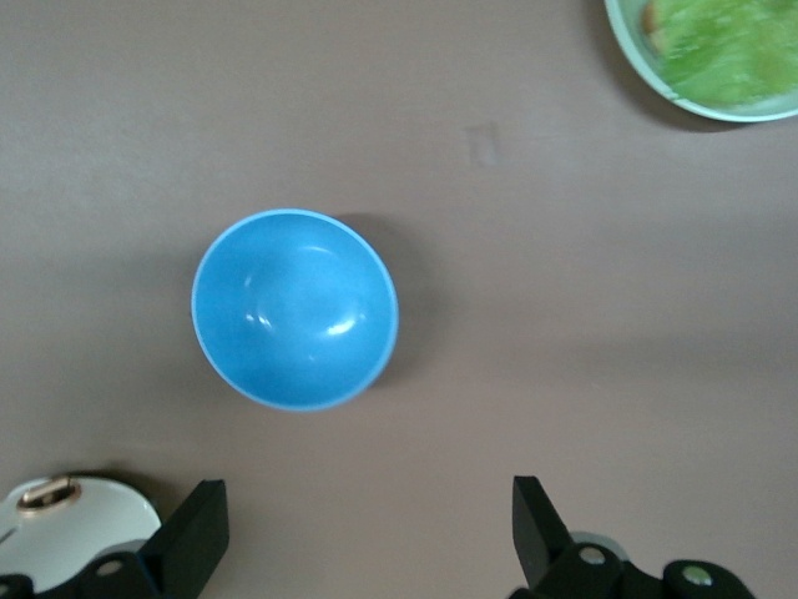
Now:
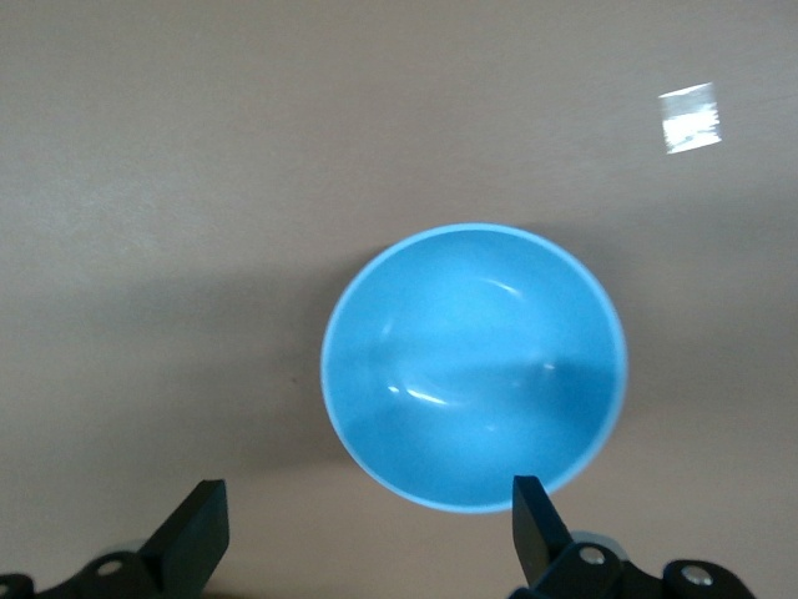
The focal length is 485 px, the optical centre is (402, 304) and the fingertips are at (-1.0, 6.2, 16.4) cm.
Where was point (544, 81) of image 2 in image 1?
[380, 107]
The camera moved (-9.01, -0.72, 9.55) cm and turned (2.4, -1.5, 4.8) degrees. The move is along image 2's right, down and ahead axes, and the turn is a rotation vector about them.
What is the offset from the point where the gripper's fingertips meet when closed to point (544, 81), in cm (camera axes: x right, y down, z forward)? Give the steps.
Same point in image 1: (380, 107)
Lens distortion: small
Without the rotation = (380, 107) rotated by (-2.4, 1.5, -4.8) degrees = (378, 132)
Parallax in x = 378 − 544 = -166 px
Pixels from centre = 378 − 402 = -24 px
Depth = (focal length × move right − pixels from centre × move ahead) ÷ parallax = (485 × (-9.01) − (-24) × 9.55) ÷ (-166) = (-4369.85 − (-229.2)) ÷ (-166) = -4140.65 ÷ (-166) = 24.9 cm
Right of the camera ≈ 7.3 cm
Down from the camera ≈ -11.6 cm
Offset = (right, down, depth) − fingertips = (7.3, -11.6, 24.9) − (-1.0, 6.2, 16.4) = (8.3, -17.8, 8.5) cm
Between the fingers? no
